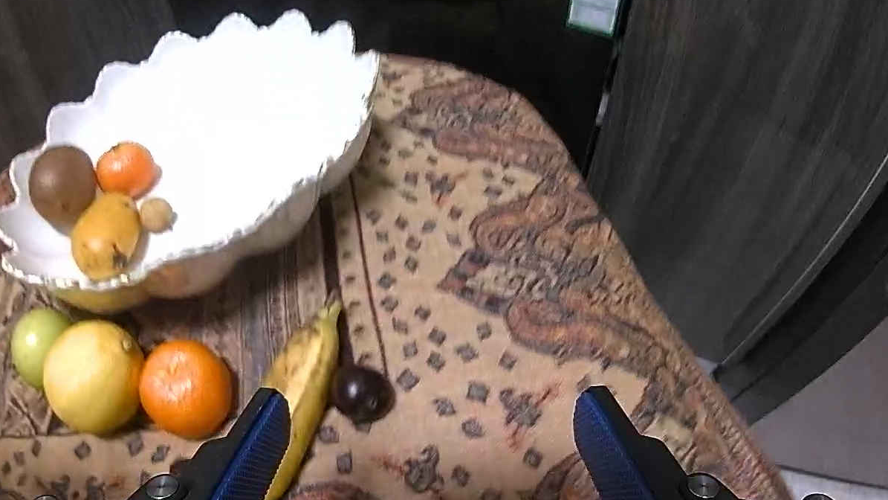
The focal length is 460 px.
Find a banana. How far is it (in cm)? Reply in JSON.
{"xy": [305, 382], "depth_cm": 18.5}
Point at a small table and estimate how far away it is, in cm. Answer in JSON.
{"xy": [573, 277], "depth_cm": 24.4}
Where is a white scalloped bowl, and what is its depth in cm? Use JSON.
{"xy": [247, 106], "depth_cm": 33.3}
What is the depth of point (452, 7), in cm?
39.8
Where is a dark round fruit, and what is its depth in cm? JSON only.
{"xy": [362, 392], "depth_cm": 18.4}
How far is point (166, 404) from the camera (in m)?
0.171
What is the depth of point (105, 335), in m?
0.171
